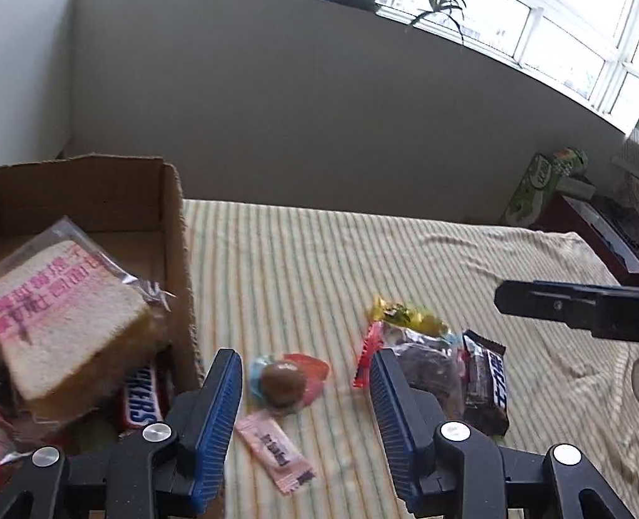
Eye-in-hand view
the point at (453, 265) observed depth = 35.5 cm
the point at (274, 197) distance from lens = 82.2 cm
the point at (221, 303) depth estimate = 24.9 cm
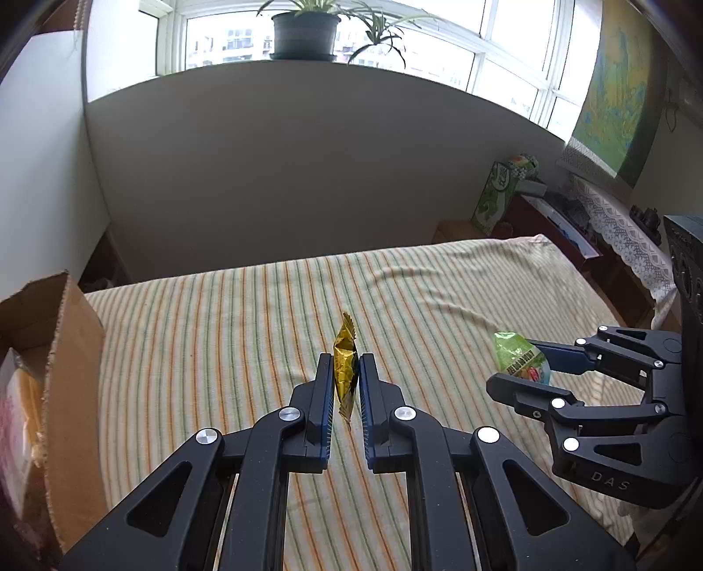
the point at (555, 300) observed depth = 24.8 cm
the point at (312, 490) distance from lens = 11.7 cm
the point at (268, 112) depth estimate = 44.6 cm
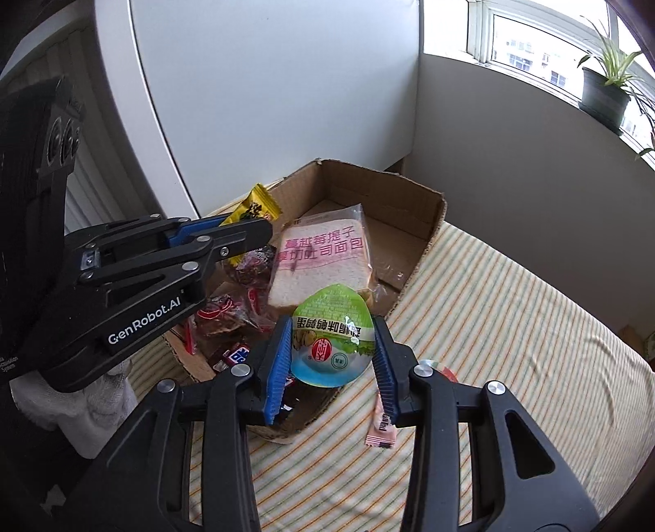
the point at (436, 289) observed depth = 22.9 cm
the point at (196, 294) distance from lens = 9.1 cm
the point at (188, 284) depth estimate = 8.7 cm
